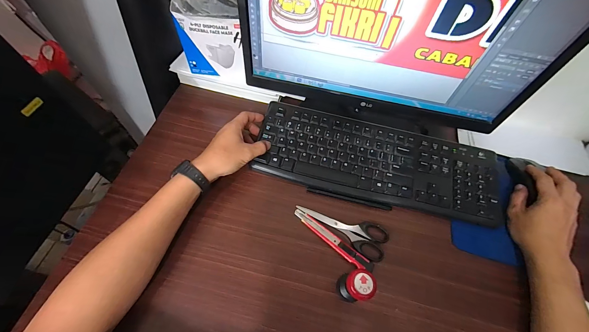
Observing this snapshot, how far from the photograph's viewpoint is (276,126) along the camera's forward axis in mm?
471

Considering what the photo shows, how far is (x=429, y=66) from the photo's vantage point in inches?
14.10

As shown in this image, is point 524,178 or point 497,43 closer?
point 497,43

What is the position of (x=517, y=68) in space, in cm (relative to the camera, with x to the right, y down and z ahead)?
(30.2, -13.2, 33.6)

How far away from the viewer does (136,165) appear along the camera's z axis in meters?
0.434

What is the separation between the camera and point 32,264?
1.776 ft

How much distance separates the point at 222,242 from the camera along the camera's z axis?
378 mm

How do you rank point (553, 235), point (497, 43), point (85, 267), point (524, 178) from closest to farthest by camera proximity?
point (85, 267) → point (497, 43) → point (553, 235) → point (524, 178)

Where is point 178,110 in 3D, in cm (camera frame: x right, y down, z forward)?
(-23.8, -11.4, 50.9)

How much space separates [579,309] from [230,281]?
468 mm

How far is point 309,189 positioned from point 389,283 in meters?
0.188

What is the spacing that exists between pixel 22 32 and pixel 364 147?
76.80 inches

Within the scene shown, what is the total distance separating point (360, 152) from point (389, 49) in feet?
0.574

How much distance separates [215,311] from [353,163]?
1.031 ft

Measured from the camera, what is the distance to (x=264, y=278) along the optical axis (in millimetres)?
367

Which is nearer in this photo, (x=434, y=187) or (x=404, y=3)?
(x=404, y=3)

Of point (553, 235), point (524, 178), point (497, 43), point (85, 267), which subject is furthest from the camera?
point (524, 178)

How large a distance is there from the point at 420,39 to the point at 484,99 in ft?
0.494

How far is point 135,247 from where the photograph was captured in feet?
1.001

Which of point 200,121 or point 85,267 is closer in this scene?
point 85,267

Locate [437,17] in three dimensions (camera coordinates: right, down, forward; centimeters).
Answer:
(17.8, -18.4, 30.7)

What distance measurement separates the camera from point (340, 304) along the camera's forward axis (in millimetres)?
355

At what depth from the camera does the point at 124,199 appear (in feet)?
1.334
